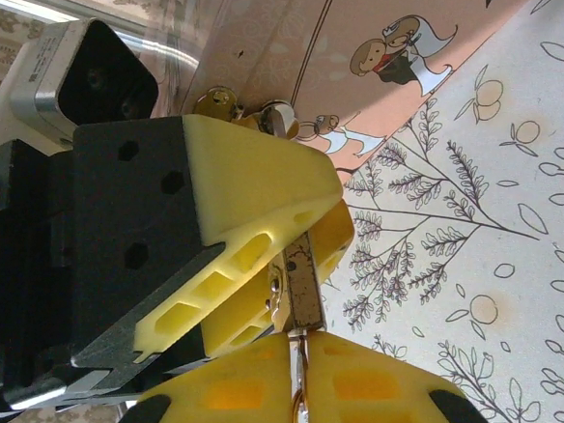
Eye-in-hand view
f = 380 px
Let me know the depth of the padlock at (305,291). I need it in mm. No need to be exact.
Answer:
93
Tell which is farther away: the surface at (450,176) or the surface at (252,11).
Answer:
surface at (450,176)
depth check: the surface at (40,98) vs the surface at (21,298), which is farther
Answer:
surface at (40,98)
